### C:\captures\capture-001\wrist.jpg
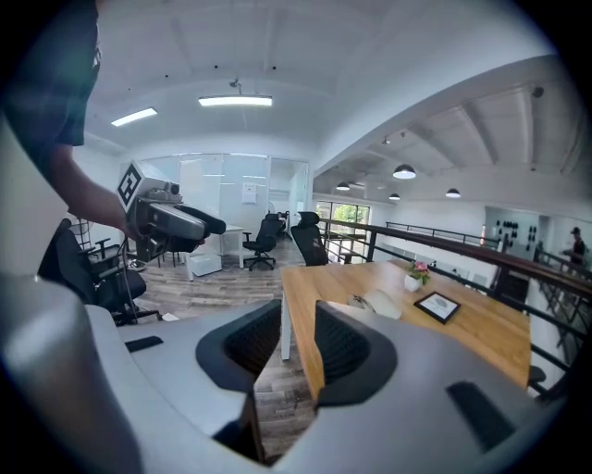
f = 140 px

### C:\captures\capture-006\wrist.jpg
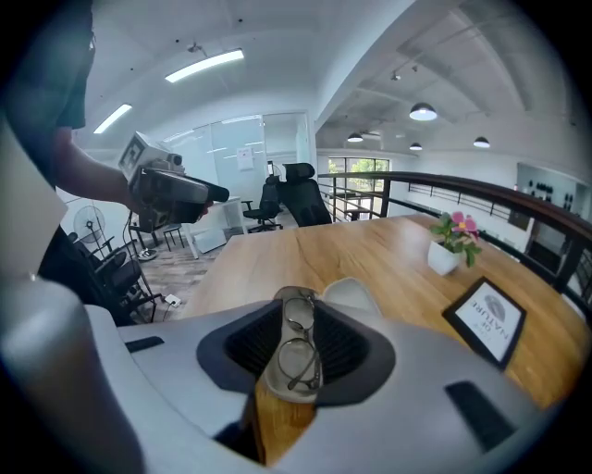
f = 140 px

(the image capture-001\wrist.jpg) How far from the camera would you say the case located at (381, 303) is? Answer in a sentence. That's 0.42 meters.
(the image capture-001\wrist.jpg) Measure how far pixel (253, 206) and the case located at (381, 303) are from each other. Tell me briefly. Roughly 3.08 meters in a straight line.
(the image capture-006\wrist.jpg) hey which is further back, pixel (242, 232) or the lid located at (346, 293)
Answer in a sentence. The farther one is pixel (242, 232).
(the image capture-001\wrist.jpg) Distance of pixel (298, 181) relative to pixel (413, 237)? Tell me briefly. Around 3.18 meters, point to point.
